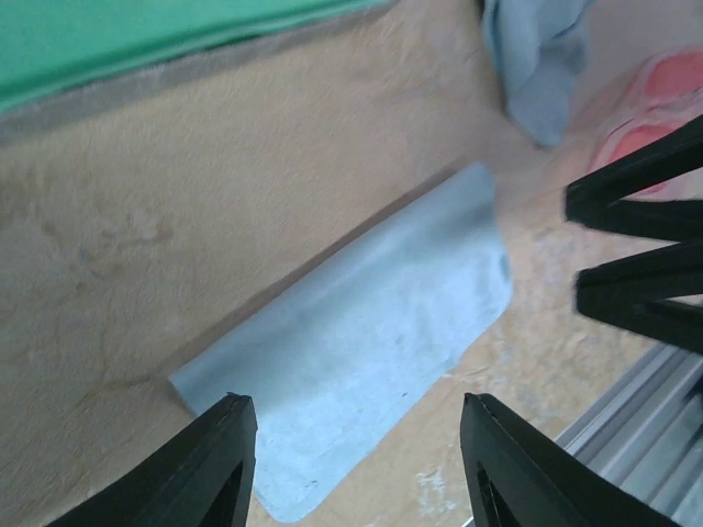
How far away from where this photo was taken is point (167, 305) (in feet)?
0.406

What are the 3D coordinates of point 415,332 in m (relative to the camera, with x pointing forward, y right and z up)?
(0.170, 0.025, -0.027)

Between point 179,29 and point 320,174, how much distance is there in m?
0.061

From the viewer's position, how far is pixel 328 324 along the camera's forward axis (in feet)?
0.489

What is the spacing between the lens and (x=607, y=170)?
0.136m

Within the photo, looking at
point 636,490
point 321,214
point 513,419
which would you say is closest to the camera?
point 513,419

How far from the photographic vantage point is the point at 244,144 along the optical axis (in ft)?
0.450

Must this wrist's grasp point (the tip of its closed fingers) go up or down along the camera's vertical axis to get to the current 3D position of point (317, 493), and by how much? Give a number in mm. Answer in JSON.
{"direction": "down", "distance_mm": 44}

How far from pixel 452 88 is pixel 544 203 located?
77 millimetres

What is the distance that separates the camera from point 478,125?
0.635 feet

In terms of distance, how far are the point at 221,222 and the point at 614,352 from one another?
232mm

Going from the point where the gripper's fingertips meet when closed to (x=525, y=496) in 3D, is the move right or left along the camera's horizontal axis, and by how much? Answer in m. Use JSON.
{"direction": "right", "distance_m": 0.025}

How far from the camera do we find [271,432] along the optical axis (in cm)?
13.8

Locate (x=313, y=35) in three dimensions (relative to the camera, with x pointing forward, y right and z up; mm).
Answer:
(151, -14, 81)

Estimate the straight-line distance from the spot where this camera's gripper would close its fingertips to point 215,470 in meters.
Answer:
0.033

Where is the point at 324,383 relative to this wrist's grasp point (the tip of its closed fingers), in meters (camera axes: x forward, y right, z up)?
(0.053, -0.011, -0.007)

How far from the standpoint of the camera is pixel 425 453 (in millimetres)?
171

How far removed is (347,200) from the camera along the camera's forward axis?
156 millimetres

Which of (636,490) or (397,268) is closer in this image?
(397,268)

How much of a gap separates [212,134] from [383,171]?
6.5 centimetres

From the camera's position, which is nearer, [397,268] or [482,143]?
[397,268]

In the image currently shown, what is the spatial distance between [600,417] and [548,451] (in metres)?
0.211

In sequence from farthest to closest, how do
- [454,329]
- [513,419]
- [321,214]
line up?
[454,329]
[321,214]
[513,419]

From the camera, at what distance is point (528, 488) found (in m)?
0.063

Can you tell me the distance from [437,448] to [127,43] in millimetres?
178

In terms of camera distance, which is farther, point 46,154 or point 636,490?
point 636,490

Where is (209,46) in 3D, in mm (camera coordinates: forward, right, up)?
(132, -44, 68)
